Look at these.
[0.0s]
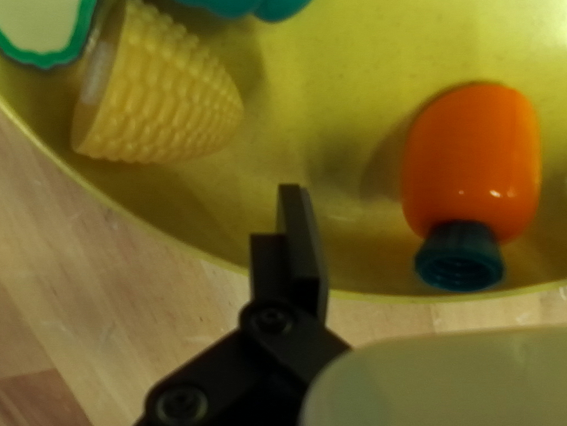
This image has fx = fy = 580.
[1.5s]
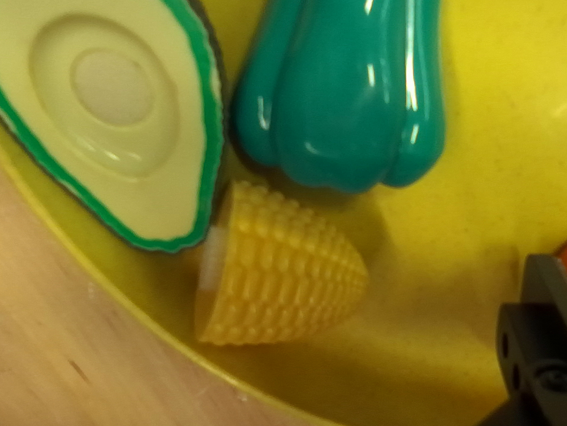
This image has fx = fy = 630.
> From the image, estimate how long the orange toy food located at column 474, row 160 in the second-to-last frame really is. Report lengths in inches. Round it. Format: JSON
{"estimate_in": 2}
